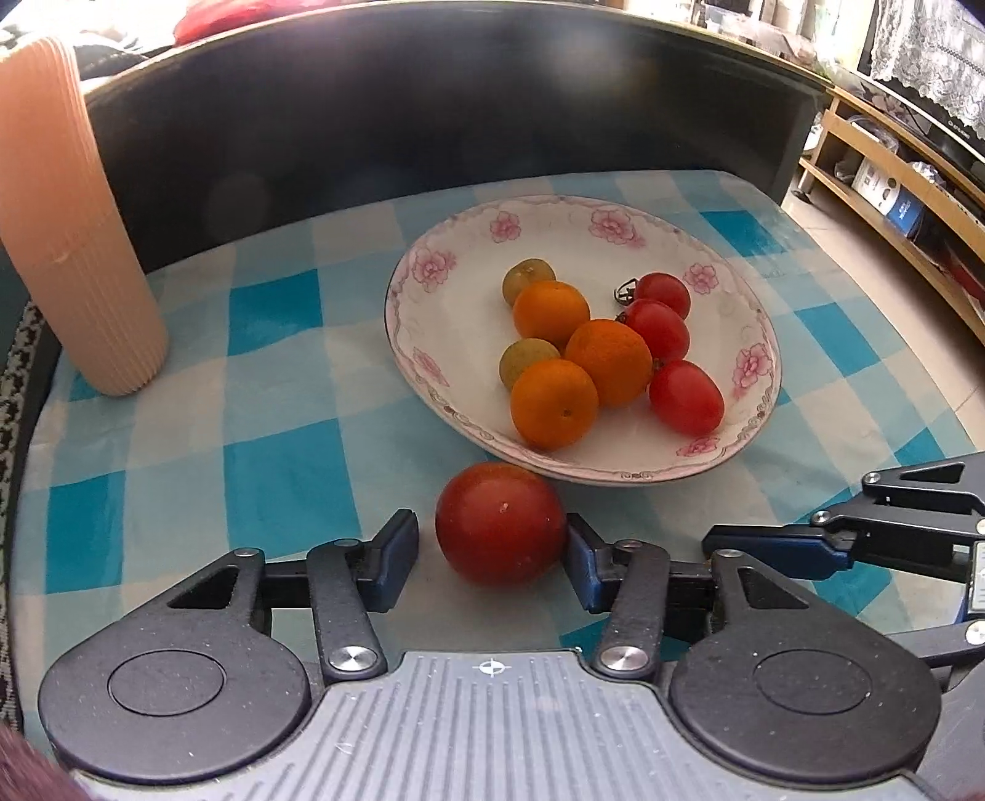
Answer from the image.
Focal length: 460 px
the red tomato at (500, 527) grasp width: 1.5 inches
